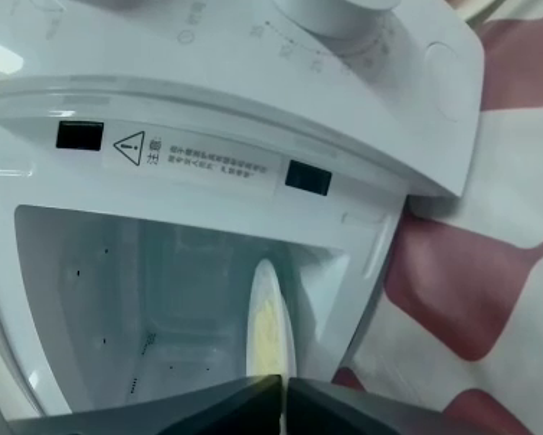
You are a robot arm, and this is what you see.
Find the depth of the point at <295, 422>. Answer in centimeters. 7.3 centimetres
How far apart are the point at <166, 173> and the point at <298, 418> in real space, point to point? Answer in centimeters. 12.4 centimetres
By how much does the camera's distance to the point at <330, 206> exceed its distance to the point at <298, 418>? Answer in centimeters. 4.3 centimetres
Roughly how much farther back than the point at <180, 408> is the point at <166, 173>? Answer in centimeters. 3.5 centimetres
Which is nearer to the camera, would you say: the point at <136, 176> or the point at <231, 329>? The point at <136, 176>
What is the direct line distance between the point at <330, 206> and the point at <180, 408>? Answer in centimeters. 11.3 centimetres
